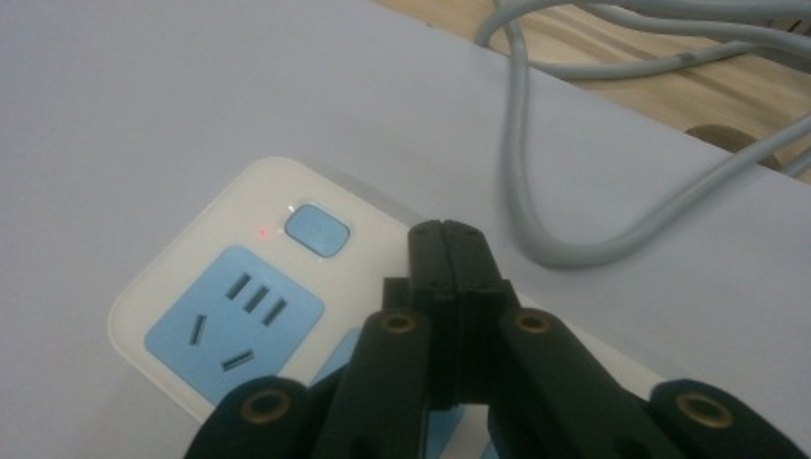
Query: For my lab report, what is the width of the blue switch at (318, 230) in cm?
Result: About 1.2cm.
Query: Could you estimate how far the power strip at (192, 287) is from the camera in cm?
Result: Depth: 11.1cm.
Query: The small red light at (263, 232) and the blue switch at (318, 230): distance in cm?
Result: Approximately 1.6cm.
